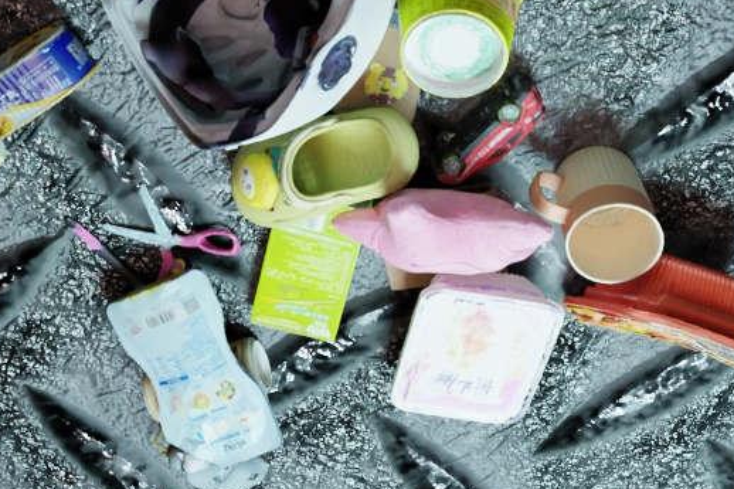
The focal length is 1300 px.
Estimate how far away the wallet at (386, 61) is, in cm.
112.4
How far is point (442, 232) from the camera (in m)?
1.109
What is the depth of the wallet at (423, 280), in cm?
122.4
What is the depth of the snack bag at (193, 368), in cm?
122.6
